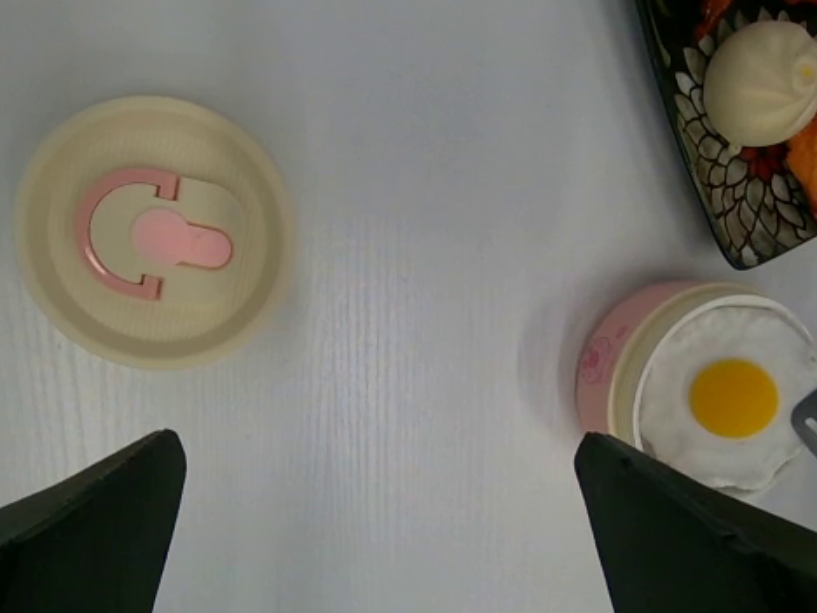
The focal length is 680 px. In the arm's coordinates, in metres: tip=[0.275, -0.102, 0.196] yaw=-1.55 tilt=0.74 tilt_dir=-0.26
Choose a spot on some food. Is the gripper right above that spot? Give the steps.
Food: at (768, 75)
Where the gripper would land: (293, 339)
Error right in the image ≈ 0.218 m
Error up in the image ≈ 0.127 m
Image right, in the arm's axes = (cos(yaw), sin(yaw)) = (cos(-1.55), sin(-1.55)) = (0.021, -1.000)
Image up, in the arm's axes = (-sin(yaw), cos(yaw)) = (1.000, 0.021)
Move = error right · image right + error up · image up = 0.218 · (0.021, -1.000) + 0.127 · (1.000, 0.021) = (0.132, -0.215) m
New position = tip + move = (0.275, -0.102) + (0.132, -0.215) = (0.407, -0.317) m
Distance to move = √(0.132² + (-0.215)²) = 0.252 m
Lined up (within 0.02 m)? 0.252 ≥ 0.02, so no
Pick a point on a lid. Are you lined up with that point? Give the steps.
Lid: at (152, 212)
Where the gripper would land: (293, 339)
Error right in the image ≈ -0.061 m
Error up in the image ≈ 0.057 m
Image right, in the arm's axes = (cos(yaw), sin(yaw)) = (cos(-1.55), sin(-1.55)) = (0.021, -1.000)
Image up, in the arm's axes = (-sin(yaw), cos(yaw)) = (1.000, 0.021)
Move = error right · image right + error up · image up = -0.061 · (0.021, -1.000) + 0.057 · (1.000, 0.021) = (0.056, 0.062) m
New position = tip + move = (0.275, -0.102) + (0.056, 0.062) = (0.331, -0.040) m
Distance to move = √(0.056² + 0.062²) = 0.084 m
Lined up (within 0.02 m)? 0.084 ≥ 0.02, so no
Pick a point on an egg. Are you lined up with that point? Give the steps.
Egg: at (727, 381)
Where the gripper would land: (293, 339)
Error right in the image ≈ 0.205 m
Error up in the image ≈ -0.017 m
Image right, in the arm's axes = (cos(yaw), sin(yaw)) = (cos(-1.55), sin(-1.55)) = (0.021, -1.000)
Image up, in the arm's axes = (-sin(yaw), cos(yaw)) = (1.000, 0.021)
Move = error right · image right + error up · image up = 0.205 · (0.021, -1.000) + (-0.017) · (1.000, 0.021) = (-0.013, -0.205) m
New position = tip + move = (0.275, -0.102) + (-0.013, -0.205) = (0.262, -0.307) m
Distance to move = √((-0.013)² + (-0.205)²) = 0.205 m
Lined up (within 0.02 m)? 0.205 ≥ 0.02, so no
